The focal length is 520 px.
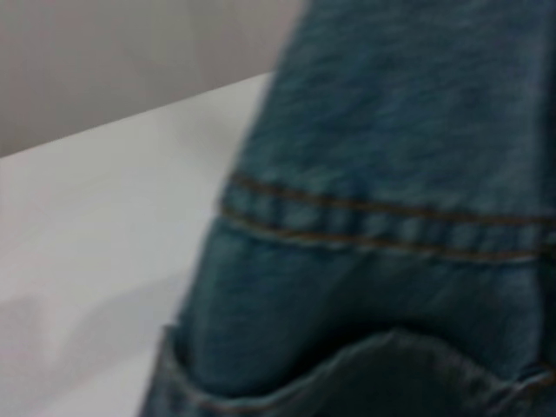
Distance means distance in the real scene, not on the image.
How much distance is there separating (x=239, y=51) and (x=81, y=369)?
600mm

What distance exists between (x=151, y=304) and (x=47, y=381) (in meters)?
0.073

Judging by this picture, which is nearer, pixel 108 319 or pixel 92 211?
pixel 108 319

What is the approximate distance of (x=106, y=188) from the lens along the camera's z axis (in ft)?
1.592

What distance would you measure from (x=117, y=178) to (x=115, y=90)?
30.5 cm

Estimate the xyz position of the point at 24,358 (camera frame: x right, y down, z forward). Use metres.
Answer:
(-0.157, 0.090, 0.322)

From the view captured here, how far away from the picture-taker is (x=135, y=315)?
0.336 m

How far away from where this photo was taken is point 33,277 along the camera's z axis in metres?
0.390

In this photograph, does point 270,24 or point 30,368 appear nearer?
point 30,368

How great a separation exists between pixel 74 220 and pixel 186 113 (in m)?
0.208

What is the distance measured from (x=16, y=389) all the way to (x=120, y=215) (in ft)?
0.559

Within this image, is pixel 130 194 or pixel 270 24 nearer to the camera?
pixel 130 194

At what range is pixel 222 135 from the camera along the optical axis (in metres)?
0.537

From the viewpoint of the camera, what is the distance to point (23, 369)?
31.5cm

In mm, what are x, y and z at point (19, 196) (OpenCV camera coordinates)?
(-250, -12, 501)

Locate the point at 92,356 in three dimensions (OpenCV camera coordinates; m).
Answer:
(-0.113, 0.086, 0.313)

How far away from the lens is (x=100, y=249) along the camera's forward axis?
40.5 cm

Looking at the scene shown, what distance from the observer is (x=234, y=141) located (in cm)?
52.2

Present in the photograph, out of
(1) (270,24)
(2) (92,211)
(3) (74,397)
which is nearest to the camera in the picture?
(3) (74,397)

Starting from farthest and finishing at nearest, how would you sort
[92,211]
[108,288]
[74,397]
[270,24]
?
1. [270,24]
2. [92,211]
3. [108,288]
4. [74,397]

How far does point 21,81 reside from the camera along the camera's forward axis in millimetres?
701

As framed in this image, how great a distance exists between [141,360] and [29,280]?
0.138 meters

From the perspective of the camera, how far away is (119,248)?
1.320 ft
